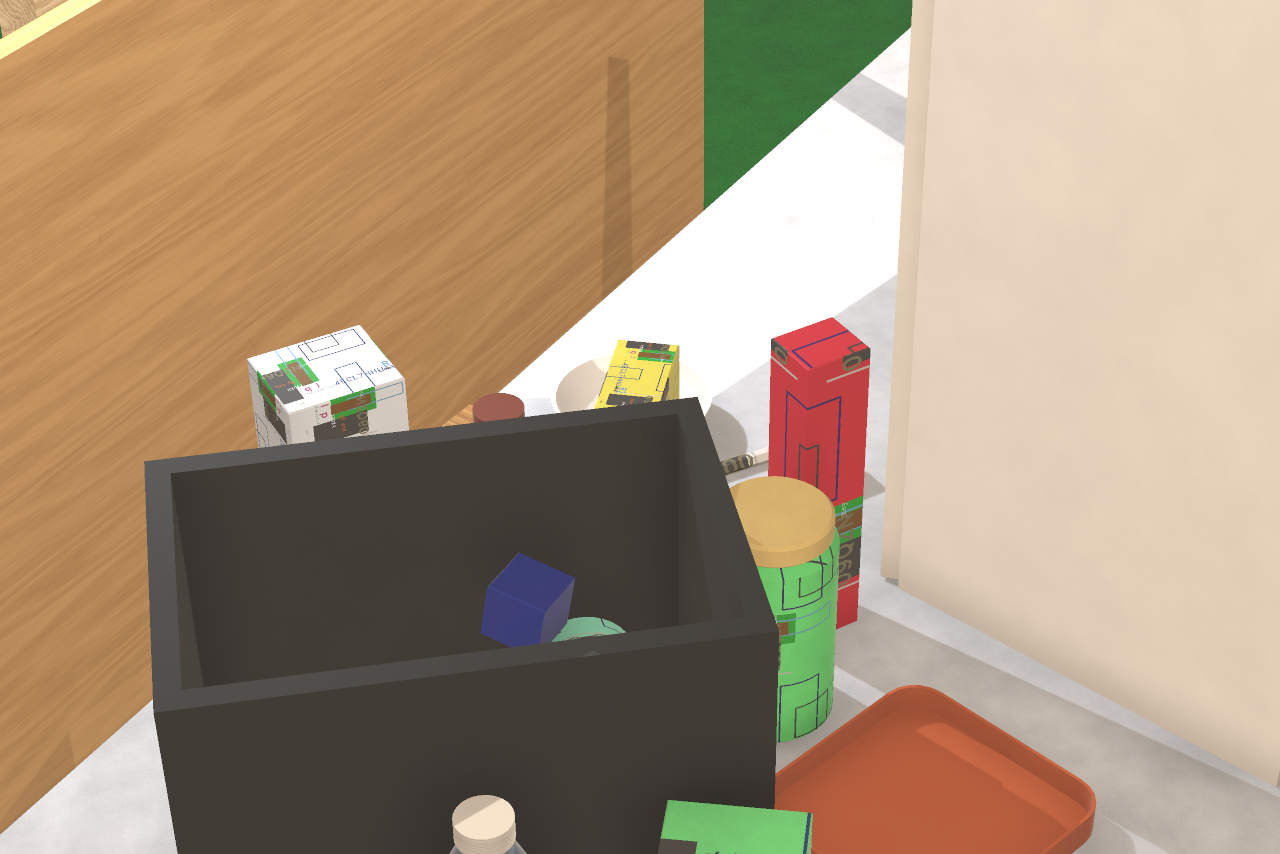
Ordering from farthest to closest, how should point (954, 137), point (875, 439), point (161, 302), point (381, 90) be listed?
point (381, 90) → point (161, 302) → point (875, 439) → point (954, 137)

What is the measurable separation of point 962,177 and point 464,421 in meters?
0.434

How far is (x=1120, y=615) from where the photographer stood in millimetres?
1456

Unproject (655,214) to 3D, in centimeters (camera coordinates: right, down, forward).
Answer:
(1.6, -21.7, 256.0)

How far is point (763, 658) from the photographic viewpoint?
4.010ft

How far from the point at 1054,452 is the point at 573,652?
366mm

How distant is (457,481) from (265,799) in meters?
0.224

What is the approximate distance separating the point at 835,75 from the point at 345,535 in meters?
2.703

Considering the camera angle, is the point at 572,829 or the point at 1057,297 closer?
the point at 572,829

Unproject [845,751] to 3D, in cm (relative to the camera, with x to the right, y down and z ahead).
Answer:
(12.0, 18.9, 145.8)

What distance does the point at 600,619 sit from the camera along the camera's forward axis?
1388mm

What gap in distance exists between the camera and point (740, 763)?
1261 mm

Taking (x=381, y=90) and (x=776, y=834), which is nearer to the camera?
(x=776, y=834)

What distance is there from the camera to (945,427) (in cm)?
148.5

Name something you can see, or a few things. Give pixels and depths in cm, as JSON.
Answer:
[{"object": "cube", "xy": [527, 603], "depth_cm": 133.7}]

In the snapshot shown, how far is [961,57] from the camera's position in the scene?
52.99 inches

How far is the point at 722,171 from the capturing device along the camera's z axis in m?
3.721

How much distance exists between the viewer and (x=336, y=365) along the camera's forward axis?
1412 mm
